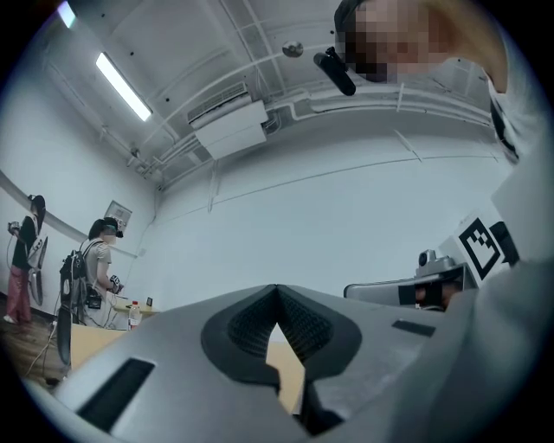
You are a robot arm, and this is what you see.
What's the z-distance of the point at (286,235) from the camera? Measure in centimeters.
113.8
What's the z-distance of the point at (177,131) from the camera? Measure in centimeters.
161.6
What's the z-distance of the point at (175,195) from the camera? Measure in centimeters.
223.4
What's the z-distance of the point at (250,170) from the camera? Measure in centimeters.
176.5
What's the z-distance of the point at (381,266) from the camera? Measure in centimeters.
78.5
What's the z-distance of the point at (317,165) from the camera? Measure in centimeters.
141.8
